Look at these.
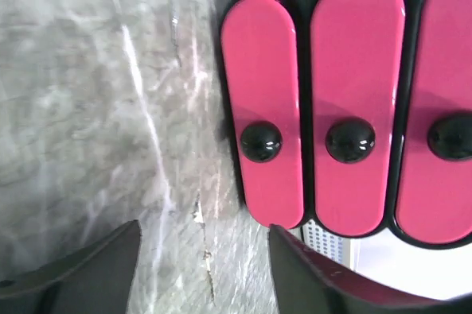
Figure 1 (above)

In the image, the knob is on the right.
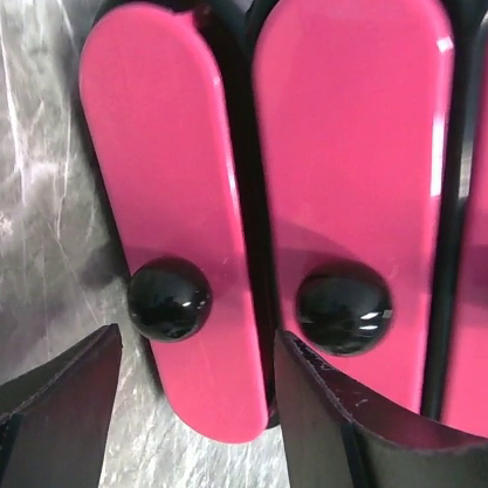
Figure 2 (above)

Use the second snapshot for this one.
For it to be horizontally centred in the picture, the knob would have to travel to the right.
